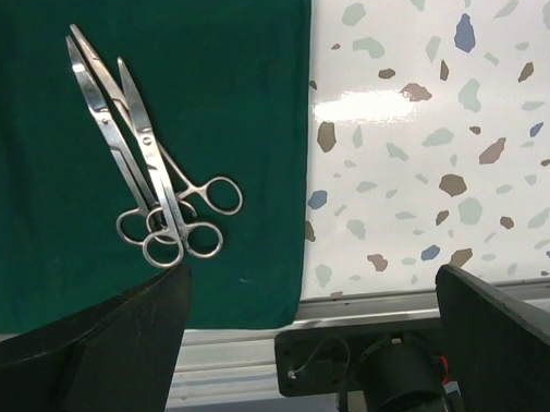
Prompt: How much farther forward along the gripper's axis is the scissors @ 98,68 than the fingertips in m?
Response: About 0.141 m.

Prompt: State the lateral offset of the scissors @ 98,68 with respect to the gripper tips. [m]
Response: I'd say 0.124 m left.

